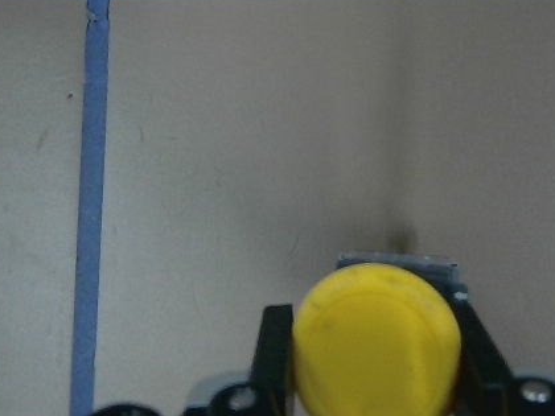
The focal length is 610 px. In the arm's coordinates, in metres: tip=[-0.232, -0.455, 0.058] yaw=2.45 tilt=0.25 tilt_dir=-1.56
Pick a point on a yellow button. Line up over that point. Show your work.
Yellow button: at (377, 336)
Spot straight below the gripper: (368, 344)
Error right in the picture ≈ 0.006 m
Error up in the picture ≈ 0.009 m
Picture right, in the arm's axes = (cos(yaw), sin(yaw)) = (cos(2.45), sin(2.45)) = (-0.770, 0.638)
Picture up, in the arm's axes = (-sin(yaw), cos(yaw)) = (-0.638, -0.770)
Move = error right × picture right + error up × picture up = 0.006 × (-0.770, 0.638) + 0.009 × (-0.638, -0.770) = (-0.010, -0.003) m
New position = tip + move = (-0.232, -0.455) + (-0.010, -0.003) = (-0.242, -0.458) m
Length of the move = √((-0.010)² + (-0.003)²) = 0.010 m
Lined up before the move (within 0.02 m)? 0.010 < 0.02, so yes
